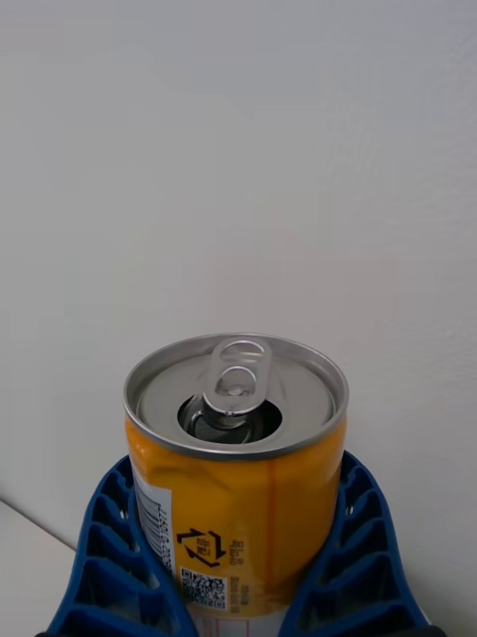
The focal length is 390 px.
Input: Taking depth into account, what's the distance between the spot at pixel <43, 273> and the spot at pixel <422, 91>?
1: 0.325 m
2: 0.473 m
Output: 1: 0.325 m
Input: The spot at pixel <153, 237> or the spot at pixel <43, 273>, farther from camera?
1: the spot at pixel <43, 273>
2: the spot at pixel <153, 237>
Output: 1: the spot at pixel <43, 273>
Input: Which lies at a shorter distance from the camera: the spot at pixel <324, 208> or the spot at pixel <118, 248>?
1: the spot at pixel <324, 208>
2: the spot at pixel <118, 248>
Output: 1: the spot at pixel <324, 208>
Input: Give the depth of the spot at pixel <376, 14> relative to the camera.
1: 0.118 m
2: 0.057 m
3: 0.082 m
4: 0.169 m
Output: 4: 0.169 m
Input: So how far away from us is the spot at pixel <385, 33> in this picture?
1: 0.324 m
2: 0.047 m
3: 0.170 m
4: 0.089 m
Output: 3: 0.170 m
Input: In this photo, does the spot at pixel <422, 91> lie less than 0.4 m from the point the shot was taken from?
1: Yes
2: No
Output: 1: Yes
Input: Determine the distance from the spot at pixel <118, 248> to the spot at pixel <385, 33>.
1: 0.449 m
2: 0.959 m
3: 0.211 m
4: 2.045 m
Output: 3: 0.211 m
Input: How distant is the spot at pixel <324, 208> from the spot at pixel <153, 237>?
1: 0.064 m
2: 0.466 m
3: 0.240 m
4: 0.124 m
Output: 4: 0.124 m
